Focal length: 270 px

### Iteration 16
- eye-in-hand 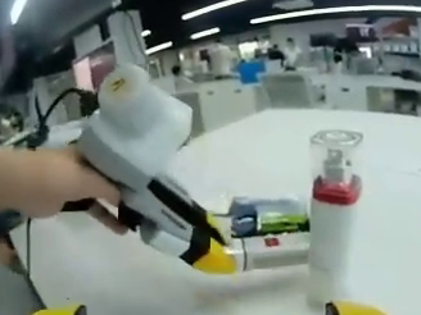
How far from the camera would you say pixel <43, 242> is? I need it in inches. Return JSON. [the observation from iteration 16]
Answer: {"result_in": 17.3}

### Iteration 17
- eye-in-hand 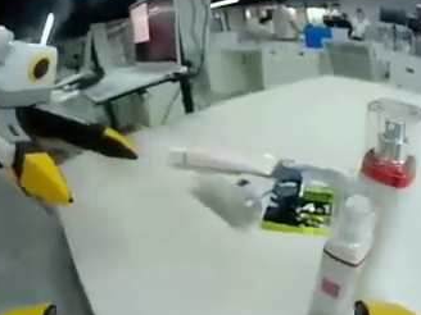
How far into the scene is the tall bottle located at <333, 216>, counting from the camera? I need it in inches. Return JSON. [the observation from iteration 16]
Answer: {"result_in": 7.6}
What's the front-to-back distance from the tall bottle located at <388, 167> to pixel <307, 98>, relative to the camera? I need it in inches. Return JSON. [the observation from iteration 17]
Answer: {"result_in": 25.4}

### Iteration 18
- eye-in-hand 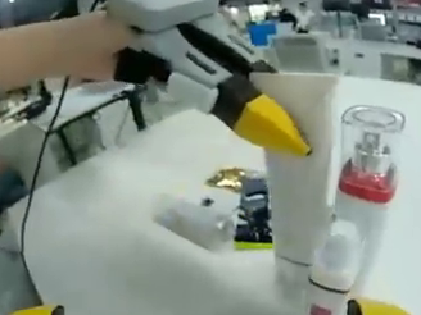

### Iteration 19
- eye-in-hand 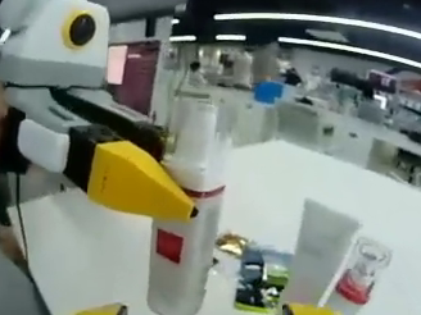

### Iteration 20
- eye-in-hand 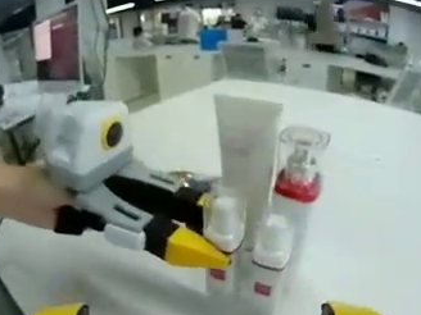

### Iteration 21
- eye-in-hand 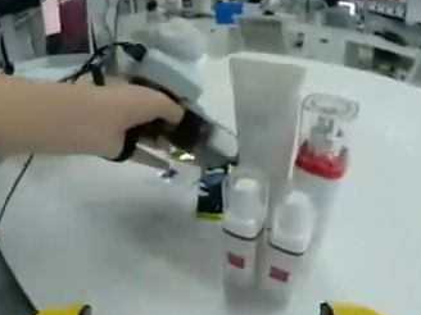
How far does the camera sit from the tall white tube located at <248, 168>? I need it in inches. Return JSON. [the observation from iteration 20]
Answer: {"result_in": 9.4}
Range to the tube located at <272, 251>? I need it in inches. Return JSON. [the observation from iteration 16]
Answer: {"result_in": 10.1}
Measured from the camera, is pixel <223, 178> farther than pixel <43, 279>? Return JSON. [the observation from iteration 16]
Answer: {"result": true}
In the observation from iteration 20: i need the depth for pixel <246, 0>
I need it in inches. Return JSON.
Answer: {"result_in": 190.0}
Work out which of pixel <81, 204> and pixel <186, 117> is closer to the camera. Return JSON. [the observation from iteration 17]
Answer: {"result": "pixel <81, 204>"}
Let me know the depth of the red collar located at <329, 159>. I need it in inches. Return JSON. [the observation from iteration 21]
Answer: {"result_in": 7.0}
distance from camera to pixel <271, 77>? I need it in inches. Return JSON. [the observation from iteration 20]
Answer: {"result_in": 82.2}
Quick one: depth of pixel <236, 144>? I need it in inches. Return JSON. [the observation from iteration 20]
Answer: {"result_in": 9.3}
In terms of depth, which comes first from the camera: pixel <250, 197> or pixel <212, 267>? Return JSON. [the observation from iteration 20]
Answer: {"result": "pixel <212, 267>"}
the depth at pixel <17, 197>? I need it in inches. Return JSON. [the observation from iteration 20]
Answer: {"result_in": 8.7}
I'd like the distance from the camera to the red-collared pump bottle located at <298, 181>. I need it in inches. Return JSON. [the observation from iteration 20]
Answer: {"result_in": 8.2}
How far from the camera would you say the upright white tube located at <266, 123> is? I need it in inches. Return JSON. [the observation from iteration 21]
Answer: {"result_in": 8.2}
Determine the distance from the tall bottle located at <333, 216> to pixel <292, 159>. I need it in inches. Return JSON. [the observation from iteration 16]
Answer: {"result_in": 17.5}
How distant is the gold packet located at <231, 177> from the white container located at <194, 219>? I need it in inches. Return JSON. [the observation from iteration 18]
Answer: {"result_in": 5.3}
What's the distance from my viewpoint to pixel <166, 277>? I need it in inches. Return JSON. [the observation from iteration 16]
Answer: {"result_in": 12.3}
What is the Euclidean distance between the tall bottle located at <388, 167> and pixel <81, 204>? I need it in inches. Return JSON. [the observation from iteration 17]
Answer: {"result_in": 17.0}
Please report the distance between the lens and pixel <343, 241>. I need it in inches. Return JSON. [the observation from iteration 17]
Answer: {"result_in": 5.7}
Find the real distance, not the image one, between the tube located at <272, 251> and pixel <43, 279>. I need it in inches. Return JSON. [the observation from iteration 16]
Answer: {"result_in": 13.4}
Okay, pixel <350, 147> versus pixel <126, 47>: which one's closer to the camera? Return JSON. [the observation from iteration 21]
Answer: {"result": "pixel <126, 47>"}
